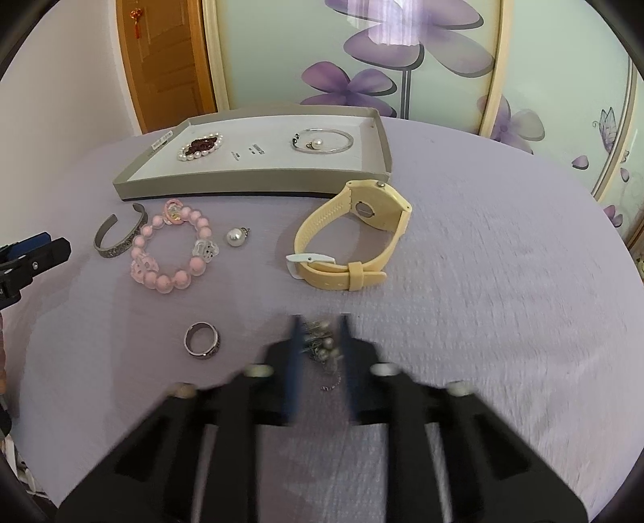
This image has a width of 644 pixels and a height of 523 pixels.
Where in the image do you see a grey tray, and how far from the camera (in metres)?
[250, 187], 0.196 metres

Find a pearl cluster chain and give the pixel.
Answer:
[322,342]

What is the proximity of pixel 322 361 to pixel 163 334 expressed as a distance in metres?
0.10

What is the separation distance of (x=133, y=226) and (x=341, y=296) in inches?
8.14

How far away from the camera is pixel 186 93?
101.4cm

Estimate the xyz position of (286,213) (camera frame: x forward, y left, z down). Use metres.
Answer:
(0.189, 0.027, -0.037)

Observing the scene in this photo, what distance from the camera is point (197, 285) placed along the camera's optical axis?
0.15 m

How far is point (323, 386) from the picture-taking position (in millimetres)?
110

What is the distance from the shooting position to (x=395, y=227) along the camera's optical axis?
16.0 cm

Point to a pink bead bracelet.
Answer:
(173,252)

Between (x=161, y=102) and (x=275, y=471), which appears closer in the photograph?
(x=275, y=471)

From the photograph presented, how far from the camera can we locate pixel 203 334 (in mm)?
126

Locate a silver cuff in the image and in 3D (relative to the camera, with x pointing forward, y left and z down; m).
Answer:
(117,237), at (0.180, 0.199, -0.023)

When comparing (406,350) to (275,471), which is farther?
(406,350)

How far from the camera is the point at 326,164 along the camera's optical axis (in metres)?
0.24

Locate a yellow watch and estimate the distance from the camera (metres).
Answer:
[354,237], 0.171 metres

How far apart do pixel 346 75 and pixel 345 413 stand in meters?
0.74

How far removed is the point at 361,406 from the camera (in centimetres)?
6.3

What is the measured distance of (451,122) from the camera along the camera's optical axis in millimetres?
595

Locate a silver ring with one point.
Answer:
(201, 339)

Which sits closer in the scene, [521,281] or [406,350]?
[406,350]

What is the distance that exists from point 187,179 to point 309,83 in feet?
1.92

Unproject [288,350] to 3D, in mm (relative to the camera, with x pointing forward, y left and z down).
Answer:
(95, 13, 36)
